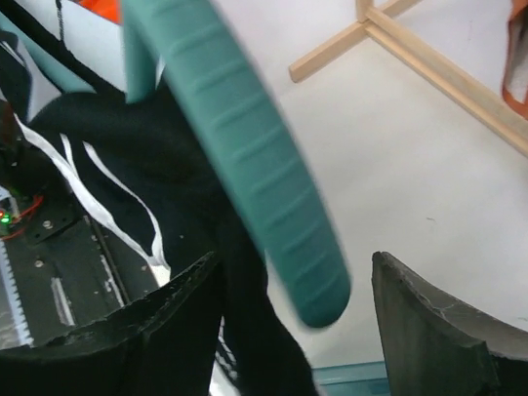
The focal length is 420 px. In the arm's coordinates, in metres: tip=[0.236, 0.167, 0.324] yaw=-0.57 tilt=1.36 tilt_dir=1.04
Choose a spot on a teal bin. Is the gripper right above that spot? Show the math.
Teal bin: at (356, 385)
Going straight down, the gripper lands at: (296, 259)
Error right in the picture ≈ 0.010 m
Error up in the picture ≈ -0.022 m
Picture right, in the arm's axes = (cos(yaw), sin(yaw)) = (cos(-0.57), sin(-0.57)) = (0.842, -0.540)
Picture up, in the arm's axes = (-sin(yaw), cos(yaw)) = (0.540, 0.842)
Move = error right × picture right + error up × picture up = 0.010 × (0.842, -0.540) + (-0.022) × (0.540, 0.842) = (-0.003, -0.024) m
Goal = tip + move = (0.236, 0.167) + (-0.003, -0.024) = (0.233, 0.143) m
Distance to move = √((-0.003)² + (-0.024)²) = 0.024 m
Lined up (within 0.02 m)? 0.024 ≥ 0.02, so no
